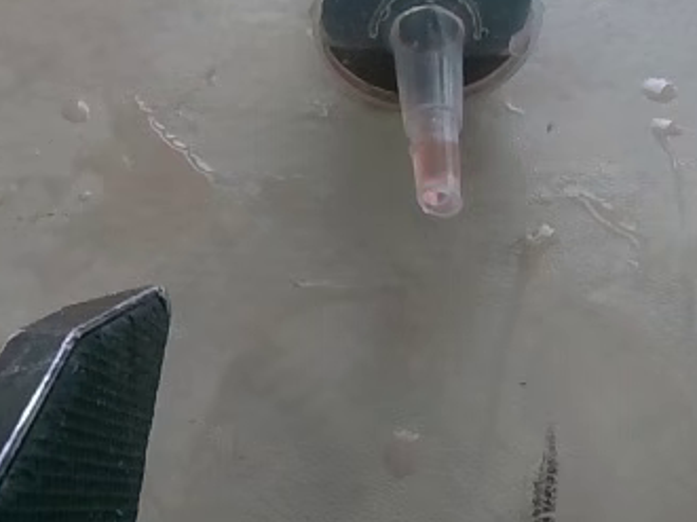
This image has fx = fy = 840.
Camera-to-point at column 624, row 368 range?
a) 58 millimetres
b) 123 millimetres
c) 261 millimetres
b
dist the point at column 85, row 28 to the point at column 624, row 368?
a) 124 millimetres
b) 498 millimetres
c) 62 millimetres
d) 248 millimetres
a
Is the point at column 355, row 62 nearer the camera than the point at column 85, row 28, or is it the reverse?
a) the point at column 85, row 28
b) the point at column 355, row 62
b
